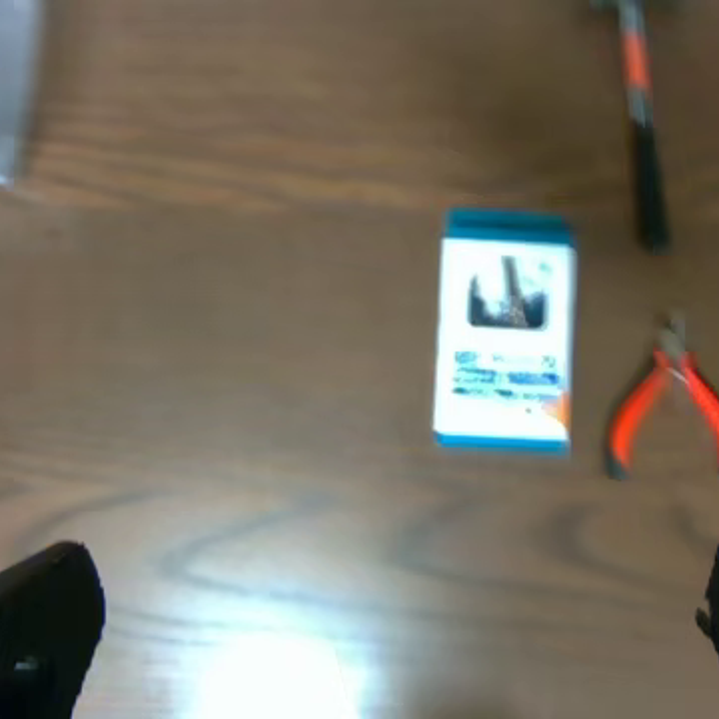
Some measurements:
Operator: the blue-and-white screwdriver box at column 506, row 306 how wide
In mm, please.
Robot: Close to 78 mm.
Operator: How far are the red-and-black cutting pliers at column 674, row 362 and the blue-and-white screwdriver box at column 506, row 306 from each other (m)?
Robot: Close to 0.11 m.
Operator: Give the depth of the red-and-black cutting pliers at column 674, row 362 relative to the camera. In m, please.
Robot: Its depth is about 0.39 m.
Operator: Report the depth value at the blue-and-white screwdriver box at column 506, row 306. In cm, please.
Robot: Somewhere near 38 cm.
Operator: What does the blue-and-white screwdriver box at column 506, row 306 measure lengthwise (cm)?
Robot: About 15 cm, I think.
